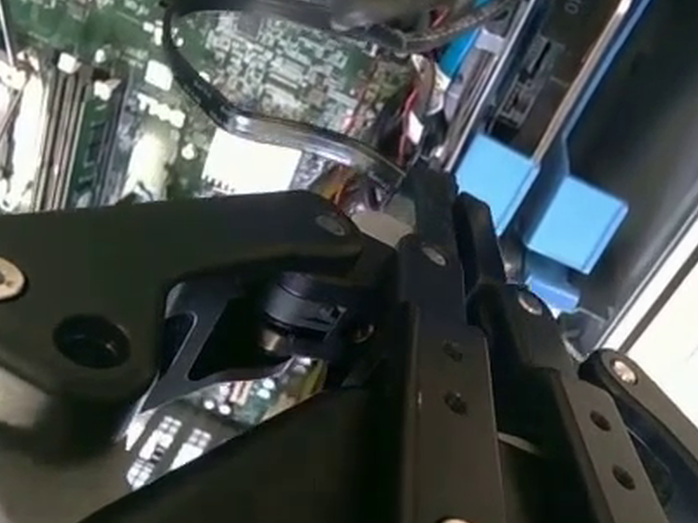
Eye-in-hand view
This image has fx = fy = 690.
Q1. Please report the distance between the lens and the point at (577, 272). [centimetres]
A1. It's 21.3 centimetres away.

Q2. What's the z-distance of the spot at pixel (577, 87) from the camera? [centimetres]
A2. Close to 18.9 centimetres.

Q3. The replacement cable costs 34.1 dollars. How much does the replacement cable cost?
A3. The replacement cable costs 34.1 dollars.

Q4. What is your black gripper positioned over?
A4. My gripper is over the inside of an open computer with a green circuit board.

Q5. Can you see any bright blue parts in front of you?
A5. Yes, there are bright blue parts on the right side of the view.

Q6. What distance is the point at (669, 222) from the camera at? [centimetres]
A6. That's 20.2 centimetres.

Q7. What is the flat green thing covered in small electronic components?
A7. A circuit board

